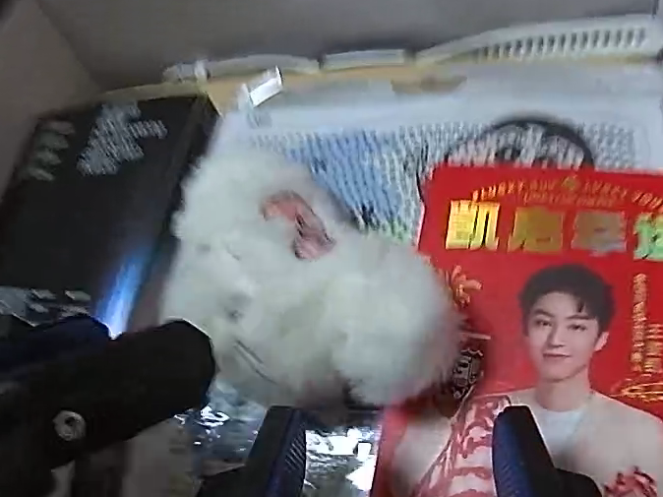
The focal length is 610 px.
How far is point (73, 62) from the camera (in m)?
0.28
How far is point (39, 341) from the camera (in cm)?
13.6
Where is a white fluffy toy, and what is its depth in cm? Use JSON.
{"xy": [308, 301], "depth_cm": 15.4}
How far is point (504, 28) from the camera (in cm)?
24.6
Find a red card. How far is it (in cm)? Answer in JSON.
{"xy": [564, 360], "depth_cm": 16.2}
